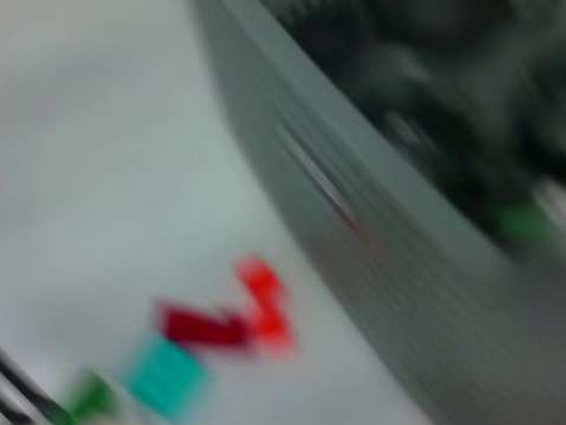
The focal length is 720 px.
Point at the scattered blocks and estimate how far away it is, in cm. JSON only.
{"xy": [184, 355], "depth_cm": 39.2}
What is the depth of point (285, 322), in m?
0.394
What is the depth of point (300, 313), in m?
0.395
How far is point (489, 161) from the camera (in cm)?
40.9
